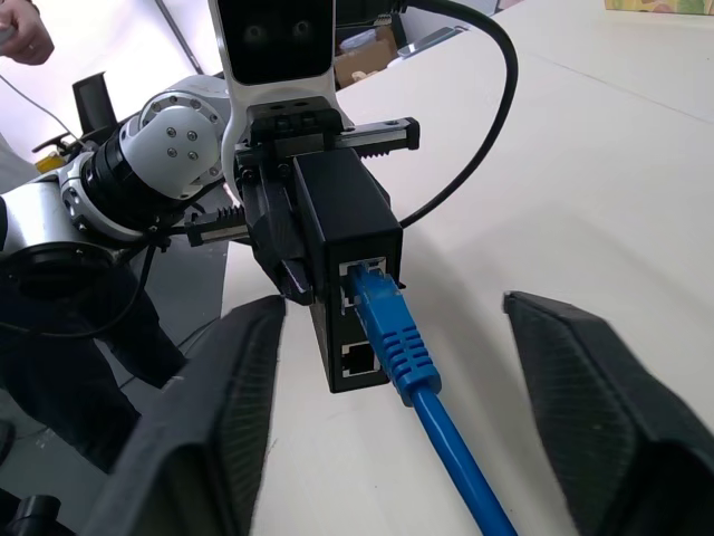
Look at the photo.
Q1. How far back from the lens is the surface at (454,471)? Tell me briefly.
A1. Roughly 3.2 inches.

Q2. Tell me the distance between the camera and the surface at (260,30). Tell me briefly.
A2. 5.7 inches from the camera.

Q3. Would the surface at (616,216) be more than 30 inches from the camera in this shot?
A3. No.

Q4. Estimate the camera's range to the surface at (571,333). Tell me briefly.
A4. Somewhere near 3.0 inches.

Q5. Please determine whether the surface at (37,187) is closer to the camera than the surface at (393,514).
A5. No.

